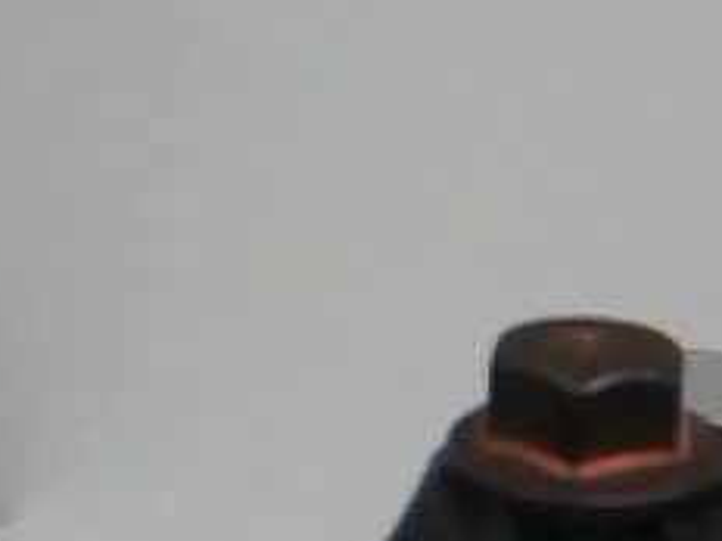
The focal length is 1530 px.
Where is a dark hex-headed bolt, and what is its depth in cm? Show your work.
Position in the image: (586, 387)
Edge pixels: (488, 389), (681, 399)
Apparent span = √((681 - 488)² + (399 - 389)²) = 193 px
Physical span ≈ 1.3 cm
Depth = focal length · physical span / apparent span = 1530 · 1.3 / 193 = 10.3 cm
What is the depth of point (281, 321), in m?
0.76
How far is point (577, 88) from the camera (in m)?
0.69
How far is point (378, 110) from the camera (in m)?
0.72
